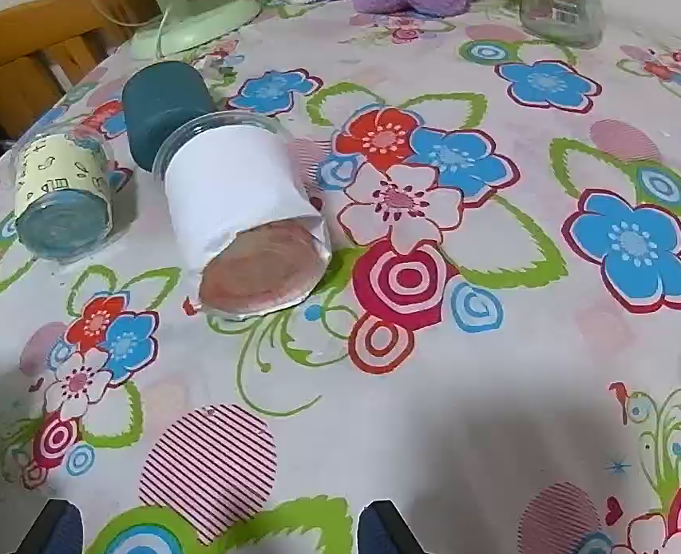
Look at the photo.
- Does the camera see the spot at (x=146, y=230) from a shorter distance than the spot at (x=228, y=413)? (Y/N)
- N.
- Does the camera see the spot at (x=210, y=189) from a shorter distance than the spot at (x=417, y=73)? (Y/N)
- Y.
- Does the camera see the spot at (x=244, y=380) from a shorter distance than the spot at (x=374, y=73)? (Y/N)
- Y.
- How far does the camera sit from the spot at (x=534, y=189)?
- 261 mm.
